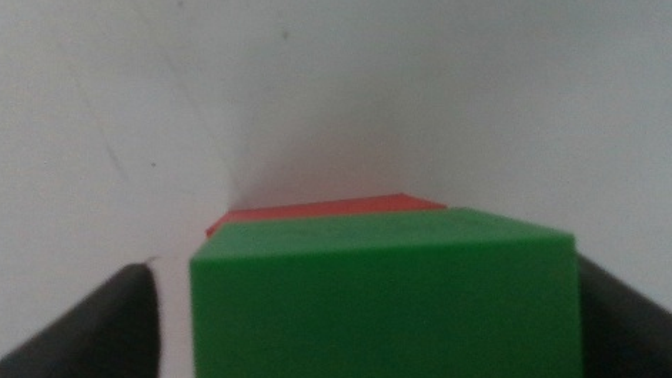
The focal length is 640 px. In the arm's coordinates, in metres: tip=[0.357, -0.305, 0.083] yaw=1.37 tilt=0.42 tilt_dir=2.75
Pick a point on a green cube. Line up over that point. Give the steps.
Green cube: at (380, 304)
Spot straight below the gripper: (356, 298)
Error right in the picture ≈ 0.000 m
Error up in the picture ≈ 0.007 m
Picture right, in the arm's axes = (cos(yaw), sin(yaw)) = (cos(1.37), sin(1.37)) = (0.199, 0.980)
Picture up, in the arm's axes = (-sin(yaw), cos(yaw)) = (-0.980, 0.199)
Move = error right × picture right + error up × picture up = 0.000 × (0.199, 0.980) + 0.007 × (-0.980, 0.199) = (-0.007, 0.001) m
Goal = tip + move = (0.357, -0.305) + (-0.007, 0.001) = (0.350, -0.304) m
Distance to move = √((-0.007)² + 0.001²) = 0.007 m
Lined up to begin with (within 0.02 m)? 0.007 < 0.02, so yes
